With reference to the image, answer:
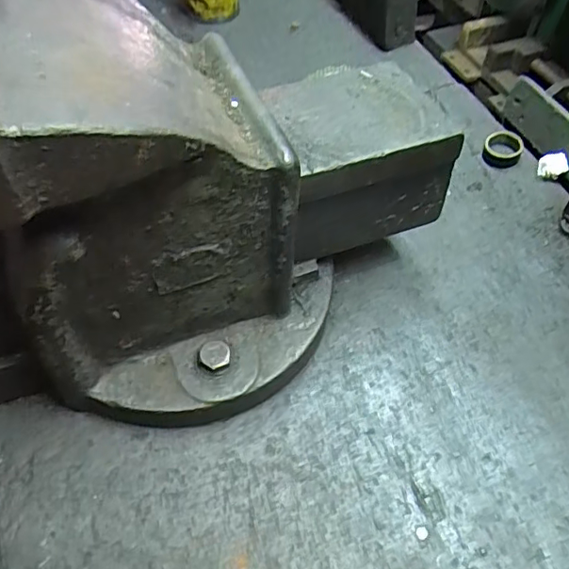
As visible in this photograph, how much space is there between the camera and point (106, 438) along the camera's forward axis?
1.334 ft

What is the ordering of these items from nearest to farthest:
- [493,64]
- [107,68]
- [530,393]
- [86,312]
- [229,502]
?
[107,68], [86,312], [229,502], [530,393], [493,64]

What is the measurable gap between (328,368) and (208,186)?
0.20m

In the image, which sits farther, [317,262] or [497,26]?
[497,26]

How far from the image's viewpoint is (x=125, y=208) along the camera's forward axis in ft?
0.96

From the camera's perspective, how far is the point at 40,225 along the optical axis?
0.931 feet

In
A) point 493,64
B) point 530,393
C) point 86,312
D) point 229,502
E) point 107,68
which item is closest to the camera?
point 107,68

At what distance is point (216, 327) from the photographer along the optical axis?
0.42m

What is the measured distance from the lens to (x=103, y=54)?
27.1cm

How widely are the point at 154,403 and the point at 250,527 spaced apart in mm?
108

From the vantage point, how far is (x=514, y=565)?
1.198ft

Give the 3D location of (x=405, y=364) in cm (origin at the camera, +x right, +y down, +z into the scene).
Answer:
(9.9, 6.5, 45.2)

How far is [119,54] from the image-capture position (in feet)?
0.92

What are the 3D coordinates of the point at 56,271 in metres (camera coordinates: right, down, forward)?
(-0.120, -0.007, 0.290)

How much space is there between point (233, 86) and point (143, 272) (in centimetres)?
13.1

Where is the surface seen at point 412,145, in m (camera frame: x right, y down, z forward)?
(0.088, -0.096, 0.380)

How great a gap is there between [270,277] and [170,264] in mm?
78

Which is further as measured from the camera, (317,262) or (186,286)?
(317,262)

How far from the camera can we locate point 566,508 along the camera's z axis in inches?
15.29

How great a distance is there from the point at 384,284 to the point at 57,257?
0.30 m

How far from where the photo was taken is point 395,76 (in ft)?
1.38

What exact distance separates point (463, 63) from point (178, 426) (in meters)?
0.78
